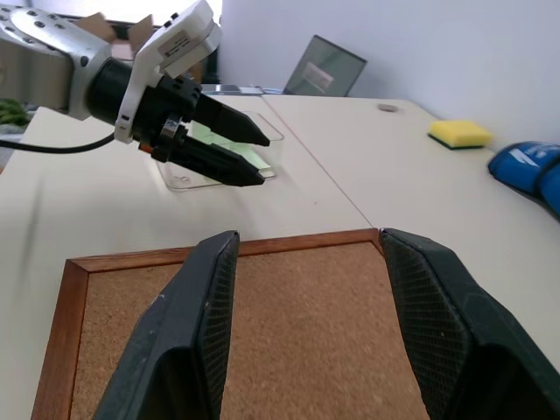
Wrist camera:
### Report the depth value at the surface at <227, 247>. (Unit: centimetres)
8.4 cm

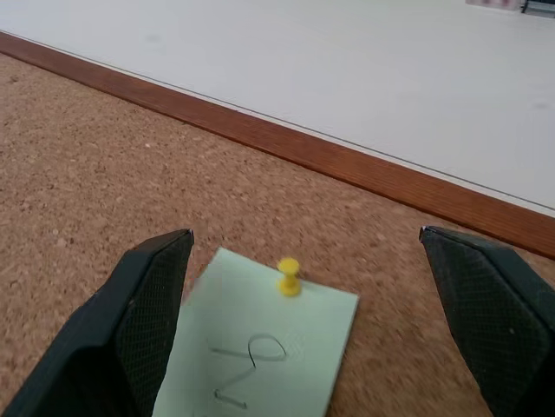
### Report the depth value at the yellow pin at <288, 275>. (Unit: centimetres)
11.1 cm

